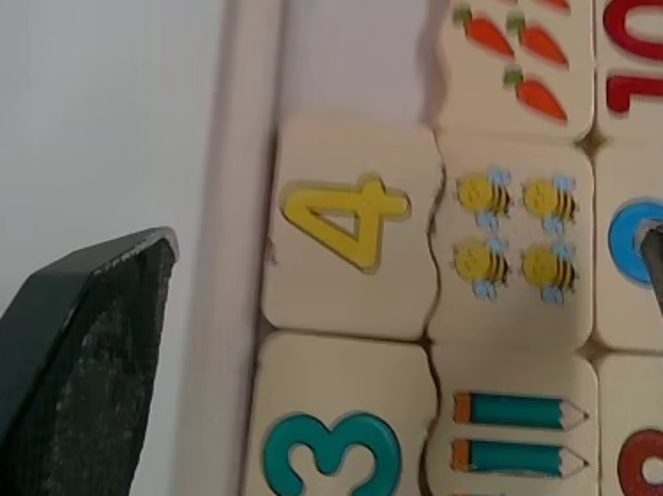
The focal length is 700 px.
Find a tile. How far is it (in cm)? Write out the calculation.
Location: (342, 410)
Opposite edges: (246, 453), (418, 470)
Span in the image = √((418 - 246)² + (470 - 453)²) = 173 px
True span ≈ 2.7 cm
Depth = focal length × true span / span in the image = 700 × 2.7 / 173 = 10.9 cm
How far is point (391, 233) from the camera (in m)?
0.117
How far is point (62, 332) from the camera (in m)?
0.066
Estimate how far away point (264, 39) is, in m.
0.126
